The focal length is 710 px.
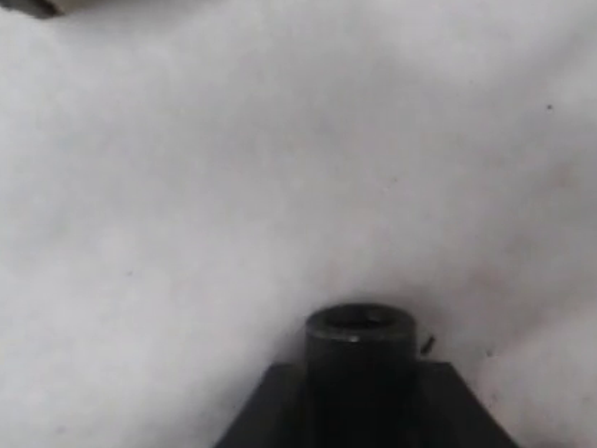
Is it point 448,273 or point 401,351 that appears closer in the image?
point 401,351

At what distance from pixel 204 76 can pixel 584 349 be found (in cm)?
8.9

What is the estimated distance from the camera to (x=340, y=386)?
10.5 centimetres

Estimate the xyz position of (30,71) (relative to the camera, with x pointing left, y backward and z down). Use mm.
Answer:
(42, -117, -24)

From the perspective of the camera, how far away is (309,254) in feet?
0.415

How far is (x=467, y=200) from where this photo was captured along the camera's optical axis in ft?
0.424

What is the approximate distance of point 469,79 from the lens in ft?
0.416

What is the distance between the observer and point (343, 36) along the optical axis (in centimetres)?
12.3

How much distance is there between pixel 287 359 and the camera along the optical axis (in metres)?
0.128

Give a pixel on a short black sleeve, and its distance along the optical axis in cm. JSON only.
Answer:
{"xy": [360, 434], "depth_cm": 10.5}

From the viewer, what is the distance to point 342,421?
10.6 centimetres

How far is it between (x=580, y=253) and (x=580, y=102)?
1.13 inches

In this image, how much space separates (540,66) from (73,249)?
0.089 metres

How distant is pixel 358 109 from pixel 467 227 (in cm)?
3.0

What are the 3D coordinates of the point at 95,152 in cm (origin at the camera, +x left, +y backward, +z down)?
(3.3, -12.0, -1.2)

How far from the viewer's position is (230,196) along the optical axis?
0.124 m
